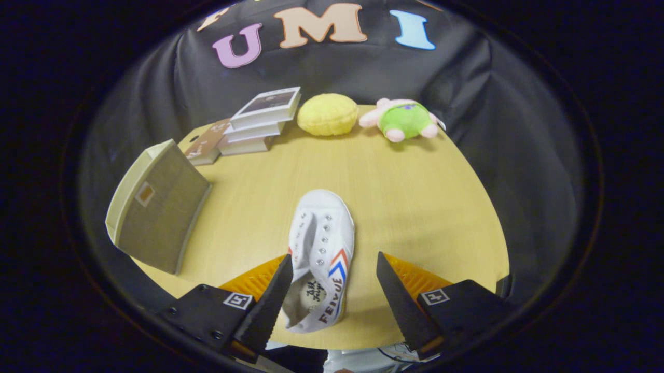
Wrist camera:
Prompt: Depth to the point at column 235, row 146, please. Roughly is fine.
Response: 40 cm.

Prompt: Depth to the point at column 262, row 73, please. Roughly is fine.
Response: 54 cm.

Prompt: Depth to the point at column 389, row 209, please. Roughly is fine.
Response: 28 cm.

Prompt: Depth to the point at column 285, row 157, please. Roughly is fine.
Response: 40 cm.

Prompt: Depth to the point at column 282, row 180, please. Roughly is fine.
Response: 35 cm.

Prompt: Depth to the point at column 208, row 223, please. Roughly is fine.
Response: 28 cm.

